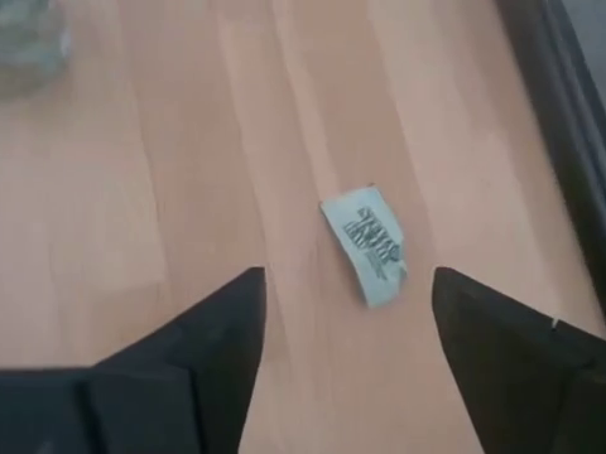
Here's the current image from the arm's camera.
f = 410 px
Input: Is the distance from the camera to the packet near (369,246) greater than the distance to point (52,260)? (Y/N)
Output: Y
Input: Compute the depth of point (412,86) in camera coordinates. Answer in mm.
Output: 242 mm
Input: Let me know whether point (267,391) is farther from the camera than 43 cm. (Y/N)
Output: N
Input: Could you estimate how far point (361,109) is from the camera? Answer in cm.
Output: 23.0 cm
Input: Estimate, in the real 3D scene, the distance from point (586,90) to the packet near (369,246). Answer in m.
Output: 0.180 m
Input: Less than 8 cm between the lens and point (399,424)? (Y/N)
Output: N
